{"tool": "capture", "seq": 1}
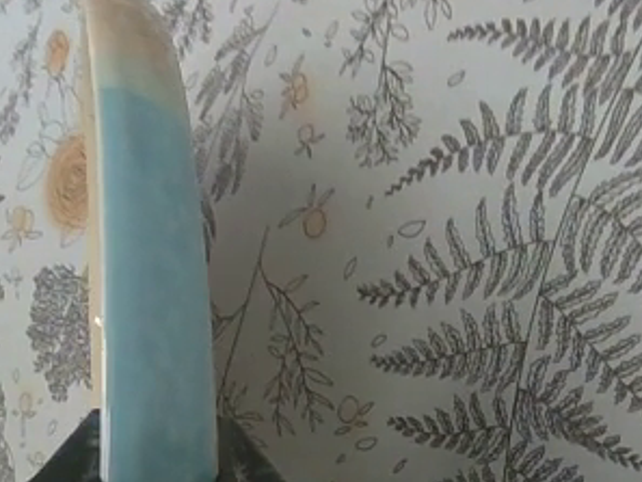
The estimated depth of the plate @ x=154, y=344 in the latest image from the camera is 10.3 cm.
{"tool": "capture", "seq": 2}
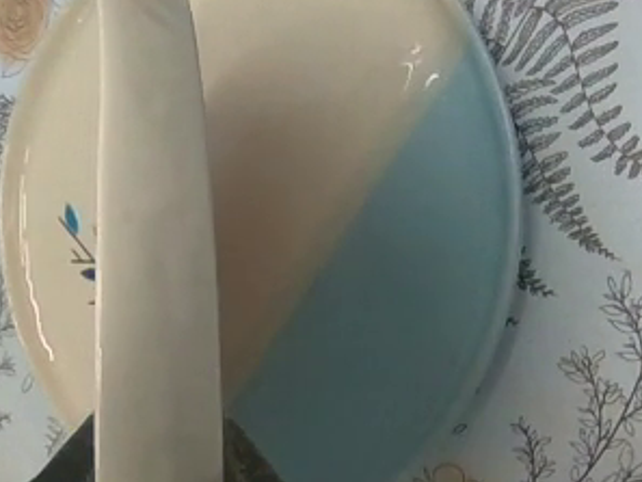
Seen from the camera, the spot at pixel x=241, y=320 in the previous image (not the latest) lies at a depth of 27.2 cm.
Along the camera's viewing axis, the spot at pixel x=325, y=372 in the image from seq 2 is 27.1 cm out.
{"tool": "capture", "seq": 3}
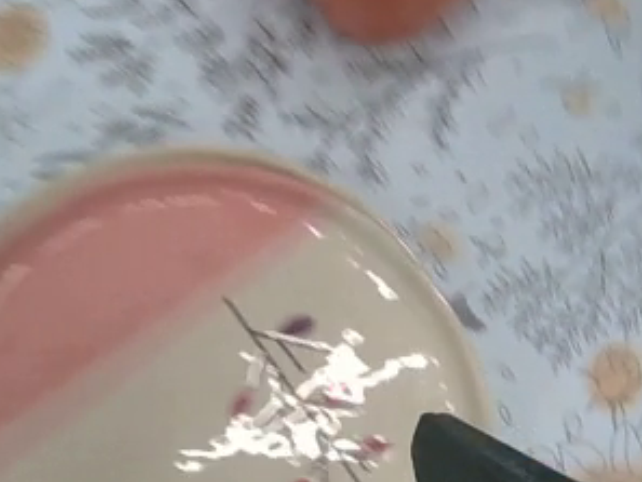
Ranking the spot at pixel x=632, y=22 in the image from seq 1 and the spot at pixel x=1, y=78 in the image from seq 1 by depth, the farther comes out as the spot at pixel x=1, y=78 in the image from seq 1.
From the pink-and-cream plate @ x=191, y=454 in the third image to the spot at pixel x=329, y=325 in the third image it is 6.6 cm.
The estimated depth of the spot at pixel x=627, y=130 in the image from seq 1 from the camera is 20.5 cm.
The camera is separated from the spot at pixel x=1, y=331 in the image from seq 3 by 29.6 cm.
